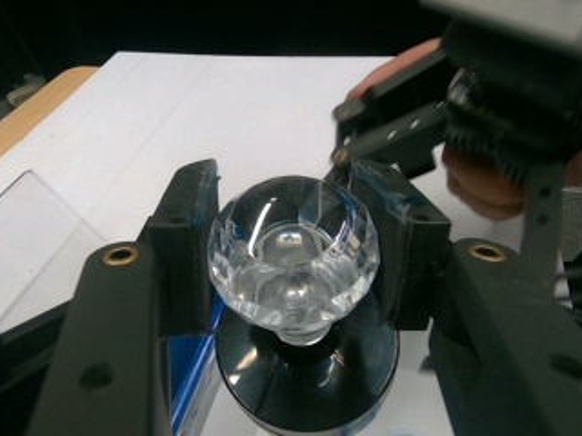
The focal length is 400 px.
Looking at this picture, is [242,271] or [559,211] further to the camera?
[559,211]

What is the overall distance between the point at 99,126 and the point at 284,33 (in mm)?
476

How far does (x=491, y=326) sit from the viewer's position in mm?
61

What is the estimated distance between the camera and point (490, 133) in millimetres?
159

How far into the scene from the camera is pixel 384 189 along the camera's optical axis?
9.4 centimetres

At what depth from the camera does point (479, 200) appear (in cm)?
19.2

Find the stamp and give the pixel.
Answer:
(293, 264)

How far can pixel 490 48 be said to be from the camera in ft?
0.46

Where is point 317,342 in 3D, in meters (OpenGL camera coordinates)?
(0.006, -0.030, -0.096)

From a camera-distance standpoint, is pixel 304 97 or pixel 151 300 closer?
pixel 151 300

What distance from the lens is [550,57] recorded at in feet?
0.42

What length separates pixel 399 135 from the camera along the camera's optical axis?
17.2 centimetres

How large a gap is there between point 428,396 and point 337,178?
122 millimetres

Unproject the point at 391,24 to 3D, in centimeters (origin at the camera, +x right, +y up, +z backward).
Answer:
(16.8, 32.5, -67.3)

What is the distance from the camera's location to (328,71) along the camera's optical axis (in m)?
0.45

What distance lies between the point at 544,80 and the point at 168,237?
0.433 feet

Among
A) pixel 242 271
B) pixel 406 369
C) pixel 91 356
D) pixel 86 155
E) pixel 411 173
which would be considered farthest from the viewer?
pixel 86 155

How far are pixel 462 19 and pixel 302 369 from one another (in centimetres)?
12.5
